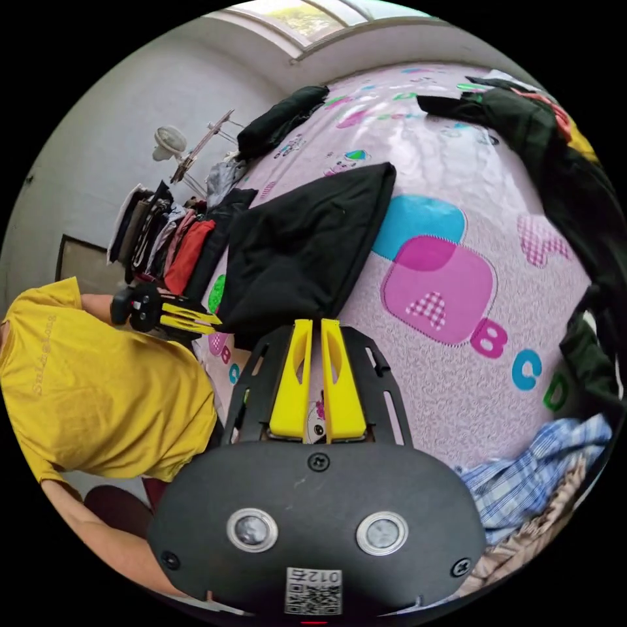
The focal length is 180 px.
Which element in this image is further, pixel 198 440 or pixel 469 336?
pixel 198 440

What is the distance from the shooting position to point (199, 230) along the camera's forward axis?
1.903ft

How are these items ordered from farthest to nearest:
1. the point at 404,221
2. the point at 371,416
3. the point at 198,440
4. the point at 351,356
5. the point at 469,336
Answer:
the point at 198,440, the point at 404,221, the point at 469,336, the point at 351,356, the point at 371,416

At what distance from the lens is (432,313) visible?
0.615 ft

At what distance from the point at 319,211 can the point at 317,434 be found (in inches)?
13.18

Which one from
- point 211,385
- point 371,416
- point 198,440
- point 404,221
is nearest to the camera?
point 371,416

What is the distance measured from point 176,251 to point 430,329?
3.520ft

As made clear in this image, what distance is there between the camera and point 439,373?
0.551 ft

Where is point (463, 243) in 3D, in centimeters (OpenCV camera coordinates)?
(18.8, -9.5, 17.4)

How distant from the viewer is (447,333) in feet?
0.57

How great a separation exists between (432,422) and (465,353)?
0.273 ft

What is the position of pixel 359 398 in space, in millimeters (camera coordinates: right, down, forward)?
(18, 32, 69)

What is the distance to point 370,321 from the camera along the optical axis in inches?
9.09

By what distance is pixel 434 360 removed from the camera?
175 mm

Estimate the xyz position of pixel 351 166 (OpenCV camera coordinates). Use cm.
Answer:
(8.1, -33.8, 31.9)

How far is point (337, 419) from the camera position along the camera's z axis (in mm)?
61

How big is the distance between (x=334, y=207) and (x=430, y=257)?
161mm

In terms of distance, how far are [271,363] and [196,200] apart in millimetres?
1583

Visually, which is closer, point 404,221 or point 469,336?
point 469,336

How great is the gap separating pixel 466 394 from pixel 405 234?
21.7 cm

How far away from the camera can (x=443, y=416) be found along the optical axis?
0.15 metres

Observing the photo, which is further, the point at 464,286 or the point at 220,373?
the point at 220,373

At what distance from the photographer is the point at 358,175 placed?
240 mm
